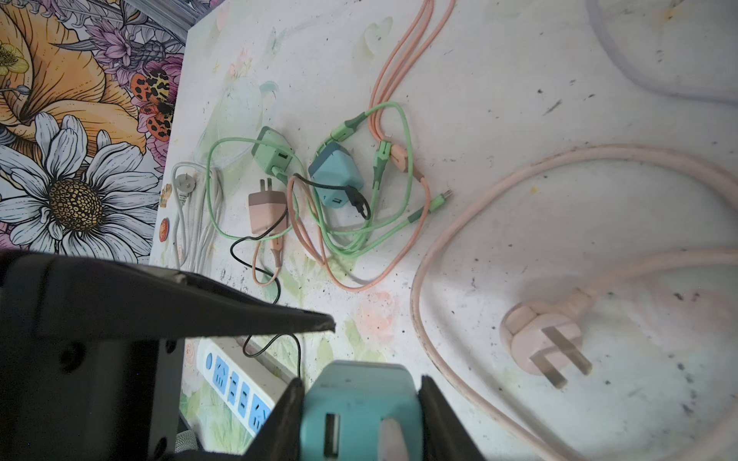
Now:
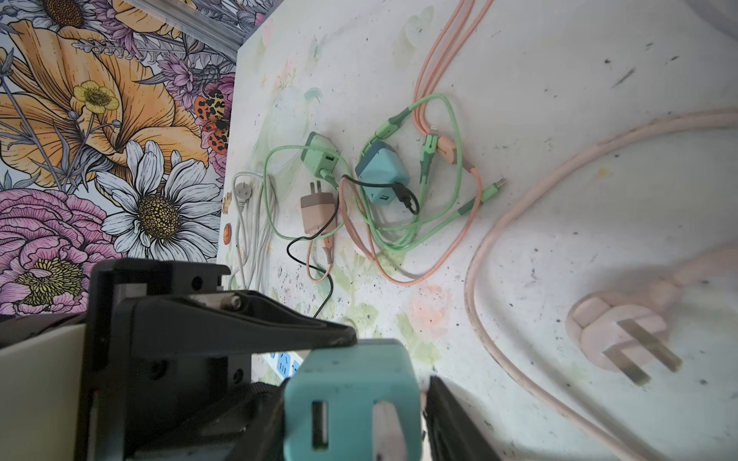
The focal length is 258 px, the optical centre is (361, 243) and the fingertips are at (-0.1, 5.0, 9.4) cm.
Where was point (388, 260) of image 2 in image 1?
[338, 265]
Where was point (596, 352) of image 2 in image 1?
[524, 358]
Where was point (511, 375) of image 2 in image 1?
[450, 381]
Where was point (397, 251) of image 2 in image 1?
[348, 256]
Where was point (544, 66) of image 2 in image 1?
[488, 88]
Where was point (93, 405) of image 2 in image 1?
out of view
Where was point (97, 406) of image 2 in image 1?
out of view
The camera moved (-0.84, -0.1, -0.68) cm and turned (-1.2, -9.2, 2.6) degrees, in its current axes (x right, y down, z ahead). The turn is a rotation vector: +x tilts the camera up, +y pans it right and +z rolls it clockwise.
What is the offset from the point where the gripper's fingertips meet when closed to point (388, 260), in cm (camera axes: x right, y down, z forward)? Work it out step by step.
Same point in image 1: (338, 265)
Lens distortion: small
Without the rotation = (338, 265) rotated by (1.2, 9.2, -2.6) degrees = (380, 260)
Parallax in x = 380 - 388 = -8 px, too small to triangulate
Depth by eye: about 26.9 cm
Right of the camera: about 2.8 cm
Down from the camera: about 1.6 cm
From the fingertips = (right, down, depth) - fingertips = (2.8, 1.6, 26.9) - (-0.1, 5.0, 9.4) = (2.9, -3.4, 17.5) cm
Is that point where the fingertips would close? no
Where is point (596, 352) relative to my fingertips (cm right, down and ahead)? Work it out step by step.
Same point in image 1: (524, 358)
Lens distortion: small
Without the rotation = (524, 358) rotated by (1.2, 9.2, -2.6) degrees = (593, 357)
Parallax in y = 357 - 352 = 5 px, too small to triangulate
Depth by eye: about 13.2 cm
Right of the camera: about 12.1 cm
Down from the camera: about 5.2 cm
From the fingertips = (right, down, depth) - fingertips = (12.1, 5.2, 13.2) - (-0.1, 5.0, 9.4) = (12.2, 0.2, 3.8) cm
Is that point where the fingertips would close? no
